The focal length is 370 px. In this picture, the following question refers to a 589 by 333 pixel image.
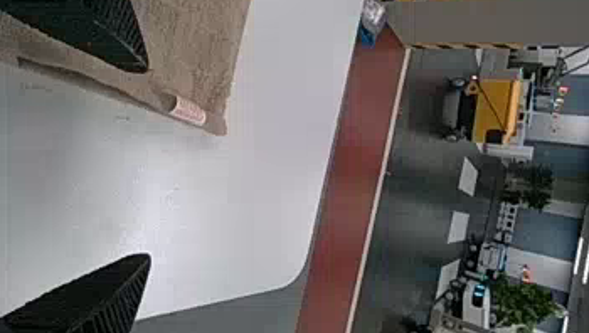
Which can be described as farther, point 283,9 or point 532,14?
point 532,14

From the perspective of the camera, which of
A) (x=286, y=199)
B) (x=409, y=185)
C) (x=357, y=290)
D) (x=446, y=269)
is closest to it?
(x=286, y=199)

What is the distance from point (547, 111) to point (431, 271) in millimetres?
9222

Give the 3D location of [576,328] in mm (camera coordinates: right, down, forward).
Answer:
(7117, 4102, 9230)

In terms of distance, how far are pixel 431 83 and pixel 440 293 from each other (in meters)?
3.941

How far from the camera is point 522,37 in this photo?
226.7cm

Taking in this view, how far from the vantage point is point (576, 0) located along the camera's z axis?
5.942ft

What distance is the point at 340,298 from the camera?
2.730 meters

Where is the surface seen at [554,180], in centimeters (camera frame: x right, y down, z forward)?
(814.6, 44.6, 1138.8)

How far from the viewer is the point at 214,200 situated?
0.304 metres

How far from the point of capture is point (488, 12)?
6.856 feet

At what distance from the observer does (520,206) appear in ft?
38.887

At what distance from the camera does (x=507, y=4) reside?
196.6 cm

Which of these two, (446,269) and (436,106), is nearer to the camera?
(436,106)

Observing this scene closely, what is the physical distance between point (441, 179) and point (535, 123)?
905.5cm

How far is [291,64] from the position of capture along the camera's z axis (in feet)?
1.168

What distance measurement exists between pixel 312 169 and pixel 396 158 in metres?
2.952

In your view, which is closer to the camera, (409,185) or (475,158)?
(409,185)

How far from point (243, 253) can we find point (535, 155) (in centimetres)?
1372.7

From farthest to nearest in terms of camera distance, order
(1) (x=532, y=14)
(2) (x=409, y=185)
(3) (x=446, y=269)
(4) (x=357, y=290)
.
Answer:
(3) (x=446, y=269) → (2) (x=409, y=185) → (4) (x=357, y=290) → (1) (x=532, y=14)

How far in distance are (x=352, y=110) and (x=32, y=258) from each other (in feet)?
7.423

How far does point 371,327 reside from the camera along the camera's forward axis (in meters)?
3.420

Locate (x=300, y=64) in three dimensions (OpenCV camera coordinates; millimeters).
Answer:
(6, -103, 366)
